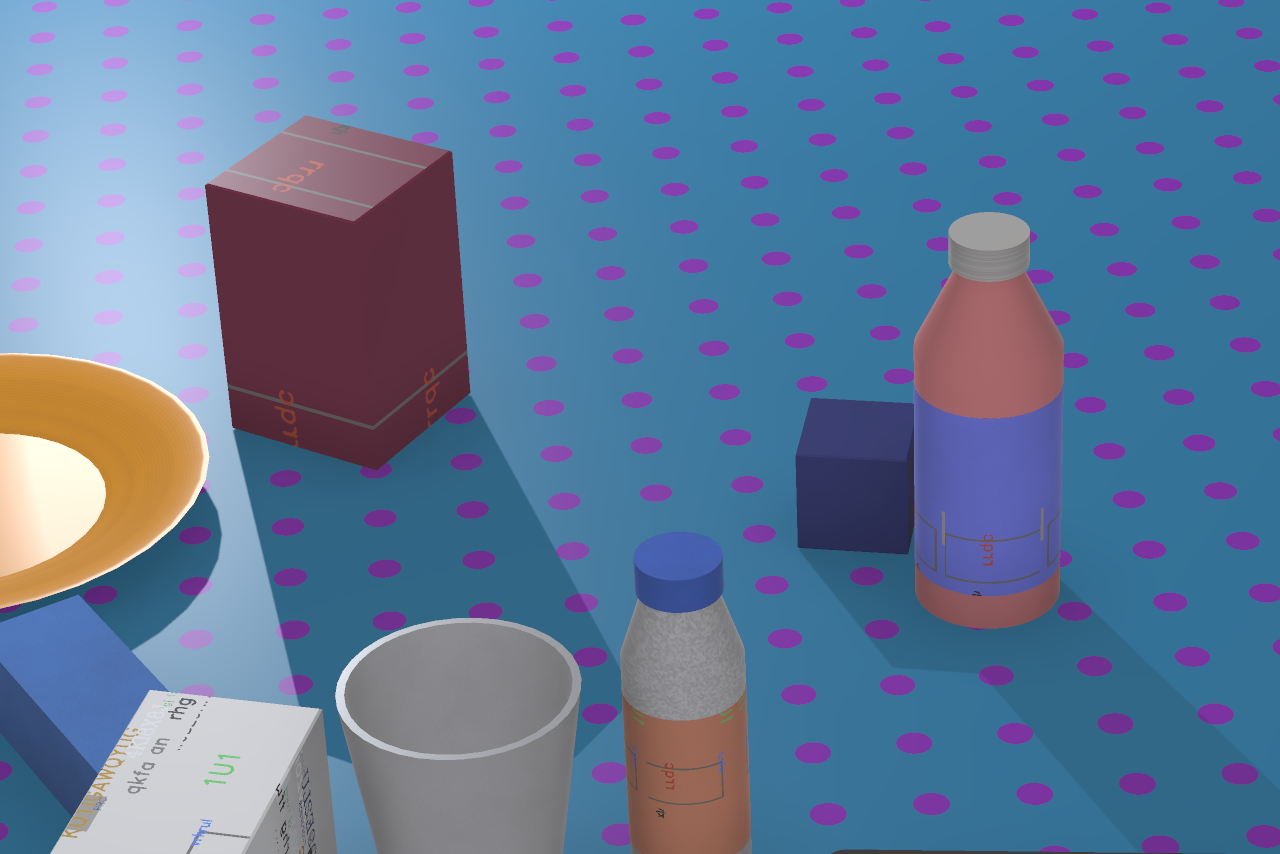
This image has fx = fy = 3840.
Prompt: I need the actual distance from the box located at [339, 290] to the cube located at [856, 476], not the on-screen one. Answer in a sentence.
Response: That's roughly 0.22 metres.

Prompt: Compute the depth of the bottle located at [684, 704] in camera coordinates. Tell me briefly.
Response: Depth: 1.29 metres.

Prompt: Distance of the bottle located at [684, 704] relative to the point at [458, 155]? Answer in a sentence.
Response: That's roughly 0.59 metres.

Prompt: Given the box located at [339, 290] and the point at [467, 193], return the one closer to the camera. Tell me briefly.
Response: The box located at [339, 290], by the look of it.

